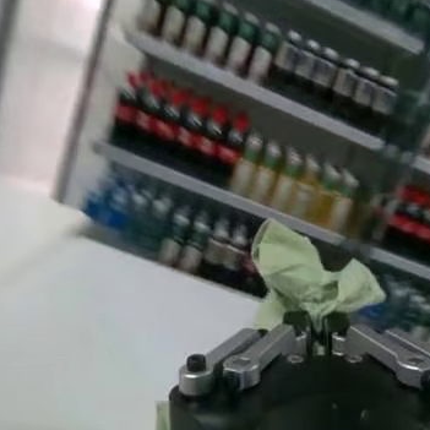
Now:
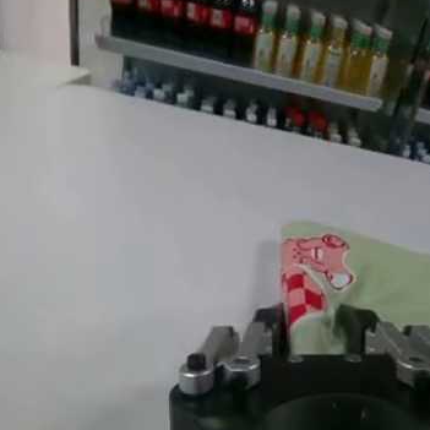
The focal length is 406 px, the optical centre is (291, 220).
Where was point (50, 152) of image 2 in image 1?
[54, 326]
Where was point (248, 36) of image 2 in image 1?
[231, 164]
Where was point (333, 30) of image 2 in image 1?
[307, 171]
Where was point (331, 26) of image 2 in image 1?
[305, 168]
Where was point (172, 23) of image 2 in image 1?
[165, 144]
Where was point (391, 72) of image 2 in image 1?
[352, 214]
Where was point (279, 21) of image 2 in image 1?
[260, 157]
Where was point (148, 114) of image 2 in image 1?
[138, 275]
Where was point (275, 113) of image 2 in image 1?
[243, 229]
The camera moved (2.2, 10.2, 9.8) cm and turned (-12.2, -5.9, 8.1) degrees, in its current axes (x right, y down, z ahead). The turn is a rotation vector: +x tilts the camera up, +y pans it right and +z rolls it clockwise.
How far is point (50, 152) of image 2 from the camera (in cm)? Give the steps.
Same point in image 1: (54, 326)
Lens distortion: small
Without the rotation = (54, 326) rotated by (12.2, 5.9, -8.1) degrees = (124, 261)
Disparity in y = 261 - 152 = 109 px
Pixels from centre = 261 - 220 = 41 px
Depth = (focal length * move down - pixels from centre * move ahead) / disparity = (406 * 10.2 - 41 * 9.8) / 109 = (4141.2 - 401.8) / 109 = 3739.4 / 109 = 34.3 cm
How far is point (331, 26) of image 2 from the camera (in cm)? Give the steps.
Same point in image 1: (305, 168)
Lens distortion: small
Without the rotation = (305, 168) rotated by (12.2, 5.9, -8.1) degrees = (335, 71)
Disparity in y = 71 - 26 = 45 px
Pixels from centre = 71 - 220 = -149 px
Depth = (focal length * move down - pixels from centre * move ahead) / disparity = (406 * 10.2 - (-149) * 9.8) / 45 = (4141.2 - (-1460.2)) / 45 = 5601.4 / 45 = 124.5 cm
